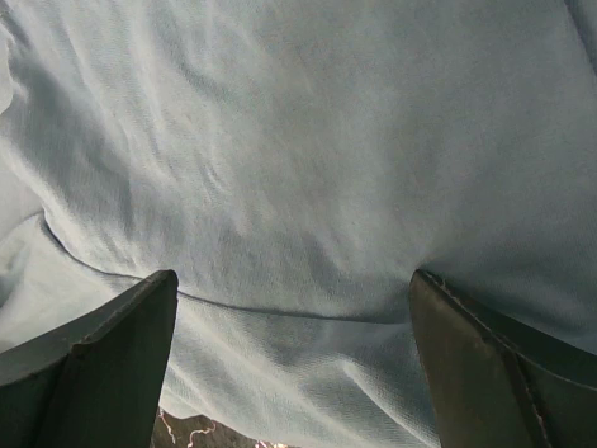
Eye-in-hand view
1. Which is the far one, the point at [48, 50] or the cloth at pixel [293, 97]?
the point at [48, 50]
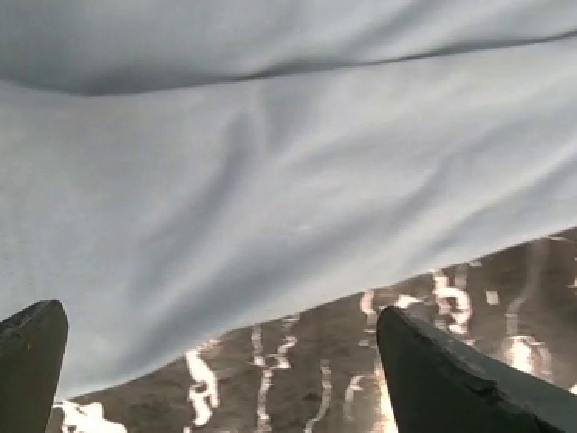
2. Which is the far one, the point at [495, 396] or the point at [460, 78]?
the point at [460, 78]
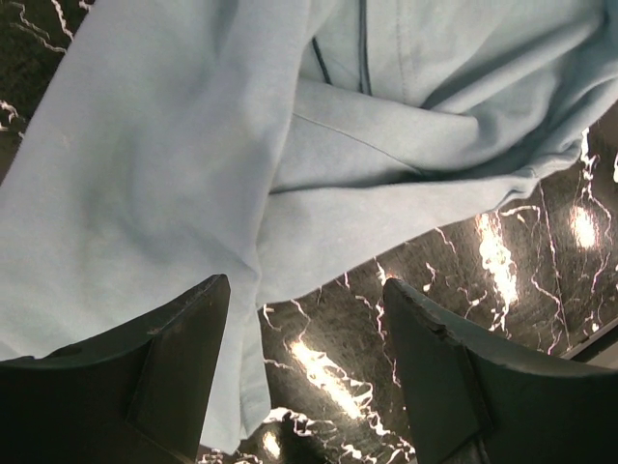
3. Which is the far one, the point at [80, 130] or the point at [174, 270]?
the point at [174, 270]
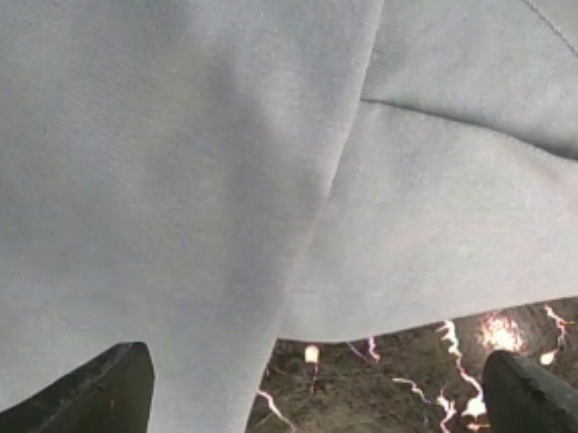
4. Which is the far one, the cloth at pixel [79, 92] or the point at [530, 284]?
the point at [530, 284]
